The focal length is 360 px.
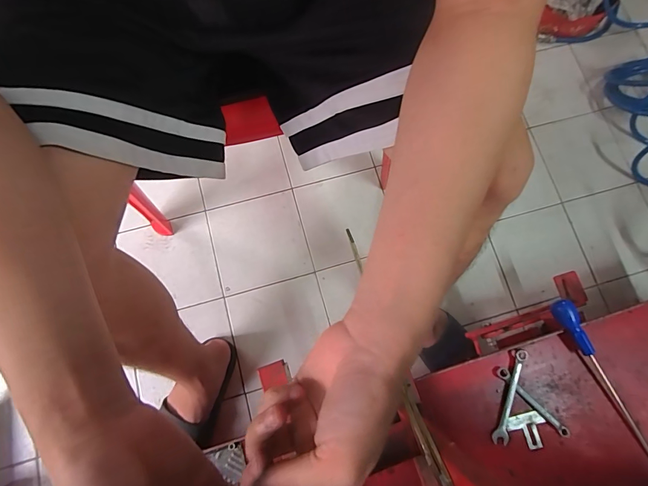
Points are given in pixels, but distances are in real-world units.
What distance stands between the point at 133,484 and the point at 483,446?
1.653 feet

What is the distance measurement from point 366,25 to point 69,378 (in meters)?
0.365

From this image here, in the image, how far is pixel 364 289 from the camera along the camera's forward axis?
0.781 feet

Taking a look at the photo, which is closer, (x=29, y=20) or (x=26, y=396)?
(x=26, y=396)

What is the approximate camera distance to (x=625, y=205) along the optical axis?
2.630ft

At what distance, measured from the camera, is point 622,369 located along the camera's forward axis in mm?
559

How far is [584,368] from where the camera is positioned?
1.849 feet

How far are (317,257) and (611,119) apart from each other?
78.1cm

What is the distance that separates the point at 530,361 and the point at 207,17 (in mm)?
642

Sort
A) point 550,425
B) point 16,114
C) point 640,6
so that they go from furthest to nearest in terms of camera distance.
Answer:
point 640,6
point 550,425
point 16,114

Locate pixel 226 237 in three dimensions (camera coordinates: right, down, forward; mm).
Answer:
(-212, -13, 814)

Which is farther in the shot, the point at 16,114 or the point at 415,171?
the point at 16,114

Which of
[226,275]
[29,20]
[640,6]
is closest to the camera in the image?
[29,20]

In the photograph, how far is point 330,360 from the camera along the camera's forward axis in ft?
0.746

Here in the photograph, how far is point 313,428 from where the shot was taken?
23.7 cm

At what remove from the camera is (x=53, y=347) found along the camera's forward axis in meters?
0.234

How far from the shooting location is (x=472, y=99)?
0.232m

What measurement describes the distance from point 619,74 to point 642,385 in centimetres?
72.3

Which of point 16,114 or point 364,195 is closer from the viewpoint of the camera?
point 16,114

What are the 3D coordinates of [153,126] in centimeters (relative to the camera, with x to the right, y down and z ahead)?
(-17.3, -11.9, 38.0)

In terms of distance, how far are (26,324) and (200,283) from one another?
0.563m

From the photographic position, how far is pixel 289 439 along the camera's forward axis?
23.7 centimetres

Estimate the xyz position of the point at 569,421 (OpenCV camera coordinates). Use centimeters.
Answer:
(38.1, 27.6, 54.6)
